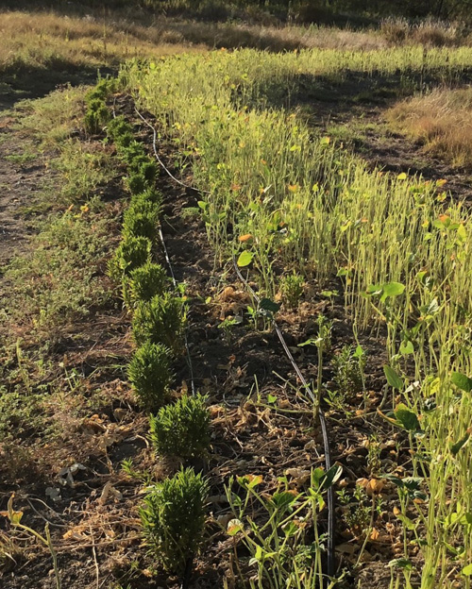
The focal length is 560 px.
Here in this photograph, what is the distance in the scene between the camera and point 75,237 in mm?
4520

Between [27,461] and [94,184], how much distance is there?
3.74 metres

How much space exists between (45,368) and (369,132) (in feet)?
19.0

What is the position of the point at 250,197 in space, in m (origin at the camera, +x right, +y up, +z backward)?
(0.11, 0.71, -4.14)

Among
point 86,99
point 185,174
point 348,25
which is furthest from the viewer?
point 348,25

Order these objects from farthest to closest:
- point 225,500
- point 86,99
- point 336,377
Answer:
point 86,99 > point 336,377 > point 225,500

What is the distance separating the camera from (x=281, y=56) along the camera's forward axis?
1160 cm

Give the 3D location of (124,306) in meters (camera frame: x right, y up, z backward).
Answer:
(-0.71, -0.07, -3.57)

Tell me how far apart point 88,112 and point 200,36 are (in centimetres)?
998

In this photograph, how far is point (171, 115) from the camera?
24.2ft

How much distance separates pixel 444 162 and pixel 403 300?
12.3 feet

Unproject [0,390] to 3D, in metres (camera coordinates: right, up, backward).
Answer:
(-1.18, -0.48, -2.82)

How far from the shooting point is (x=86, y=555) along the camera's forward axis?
1.99 metres

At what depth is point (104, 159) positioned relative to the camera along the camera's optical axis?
6137 mm

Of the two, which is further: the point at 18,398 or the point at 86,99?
the point at 86,99

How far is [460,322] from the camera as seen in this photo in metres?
2.88

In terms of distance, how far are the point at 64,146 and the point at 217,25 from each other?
13.3 metres

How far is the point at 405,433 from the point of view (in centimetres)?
237

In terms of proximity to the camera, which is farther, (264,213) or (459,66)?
(459,66)

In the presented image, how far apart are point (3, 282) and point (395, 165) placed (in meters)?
4.12

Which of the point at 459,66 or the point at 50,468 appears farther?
the point at 459,66

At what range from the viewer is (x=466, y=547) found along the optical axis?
1.64 m

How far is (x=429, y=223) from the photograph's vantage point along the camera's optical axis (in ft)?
12.6
